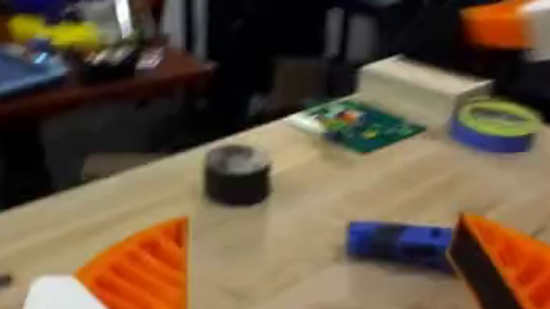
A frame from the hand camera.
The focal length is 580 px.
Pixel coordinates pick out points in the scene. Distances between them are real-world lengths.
(1) Say how far the spot at pixel (x=99, y=0) is from the spot at pixel (x=347, y=5). No need to be exact. Answer in a sentence.
Solution: It's about 0.8 m.
(2) Give me the range from the camera to the spot at pixel (x=34, y=179). No need to be exact. Answer in a sentence.
Solution: That's 1.4 m.
(3) Distance of the spot at pixel (x=411, y=238) from camera < 1.3 m?
Solution: yes
(4) Figure out whether the spot at pixel (x=347, y=5) or the spot at pixel (x=463, y=164) is nearer the camera. Answer in a sentence.
Solution: The closer one is the spot at pixel (x=463, y=164).
(5) If you measured straight from the spot at pixel (x=255, y=114) to the spot at pixel (x=34, y=179) with a ruler, what would you get? No need to be exact. Answer in a sentence.
Solution: I get 1.6 m.
